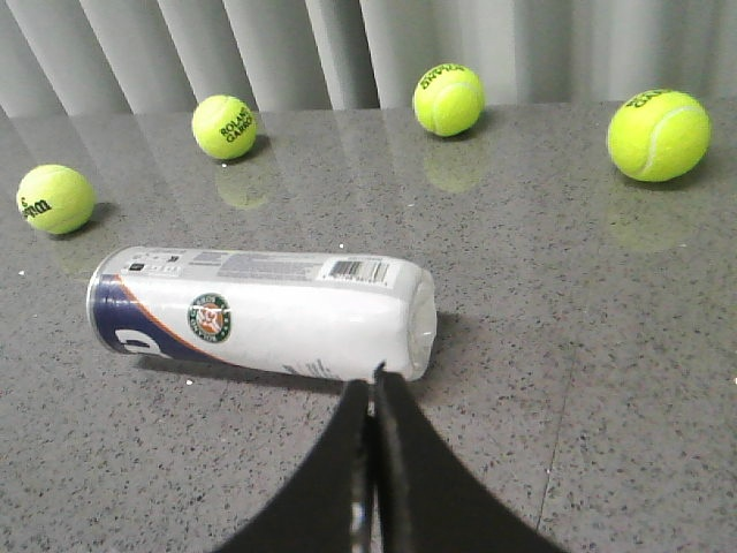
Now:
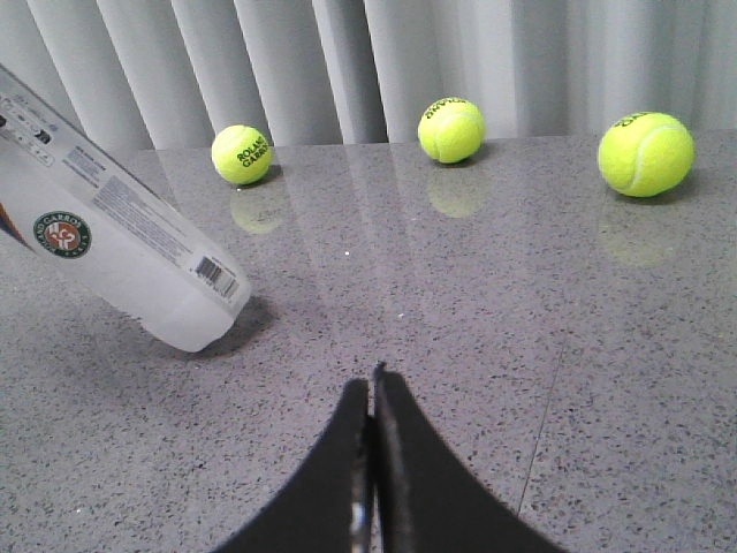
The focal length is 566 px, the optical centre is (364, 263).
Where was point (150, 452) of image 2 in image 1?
[146, 481]
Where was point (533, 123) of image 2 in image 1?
[535, 89]
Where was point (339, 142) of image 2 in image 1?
[328, 107]
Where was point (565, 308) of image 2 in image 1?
[574, 316]
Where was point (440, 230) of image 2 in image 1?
[439, 219]
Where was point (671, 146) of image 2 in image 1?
[688, 130]
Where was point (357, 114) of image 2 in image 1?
[347, 78]
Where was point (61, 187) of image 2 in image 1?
moved
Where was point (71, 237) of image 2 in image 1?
moved
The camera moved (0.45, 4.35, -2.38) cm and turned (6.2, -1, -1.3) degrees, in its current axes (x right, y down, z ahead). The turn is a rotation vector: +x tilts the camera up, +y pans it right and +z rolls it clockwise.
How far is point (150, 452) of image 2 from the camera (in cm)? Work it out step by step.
Match in image 1: (146, 481)
Lens distortion: small
Corrected for the turn = (146, 481) rotated by (-6.2, 1, 1.3) degrees = (141, 548)
Disparity in y = 548 - 452 = 96 px
Pixels from centre = 548 - 263 = 285 px
Depth = (focal length * move down - pixels from centre * move ahead) / disparity = (566 * 4.35 - 285 * (-2.38)) / 96 = (2462.1 - (-678.3)) / 96 = 3140.4 / 96 = 32.7 cm
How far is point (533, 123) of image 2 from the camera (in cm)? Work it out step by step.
Match in image 1: (535, 89)
Lens distortion: small
Corrected for the turn = (535, 89) rotated by (-6.2, 1, 1.3) degrees = (544, 157)
Disparity in y = 157 - 123 = 34 px
Pixels from centre = 157 - 263 = -106 px
Depth = (focal length * move down - pixels from centre * move ahead) / disparity = (566 * 4.35 - (-106) * (-2.38)) / 34 = (2462.1 - 252.28) / 34 = 2209.82 / 34 = 65.0 cm
